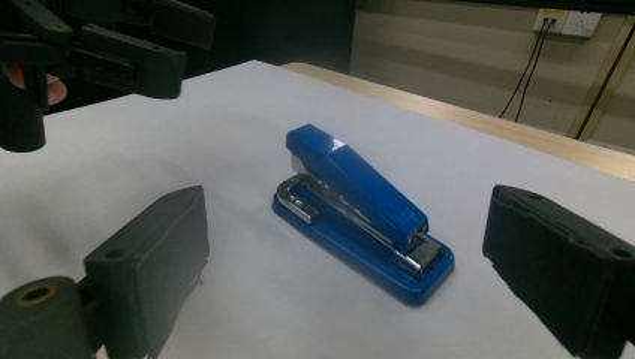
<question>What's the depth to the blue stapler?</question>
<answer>22.1 cm</answer>
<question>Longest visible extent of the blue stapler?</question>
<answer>12.8 cm</answer>
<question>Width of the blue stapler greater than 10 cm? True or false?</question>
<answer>false</answer>
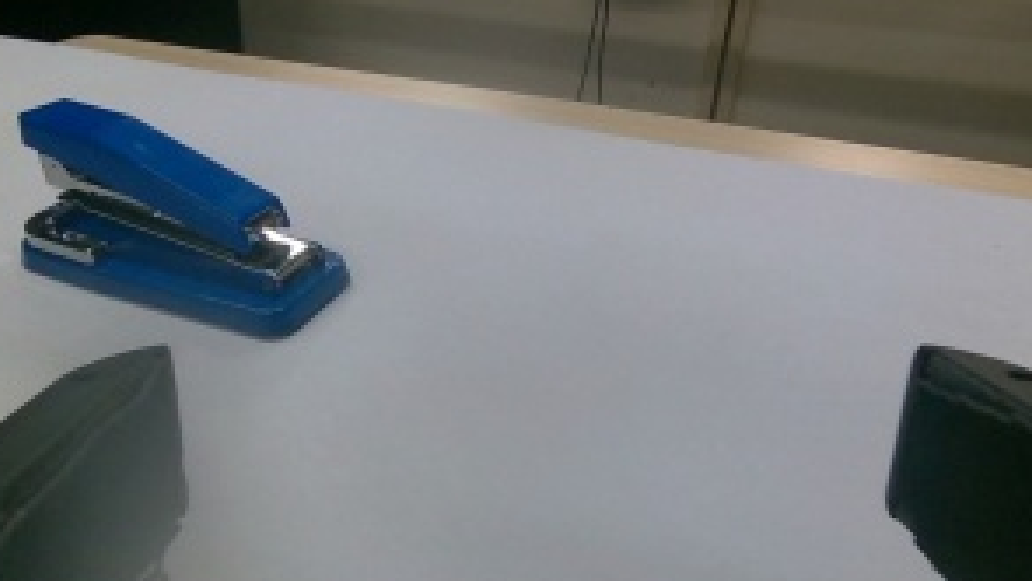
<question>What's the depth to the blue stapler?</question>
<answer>28.2 cm</answer>
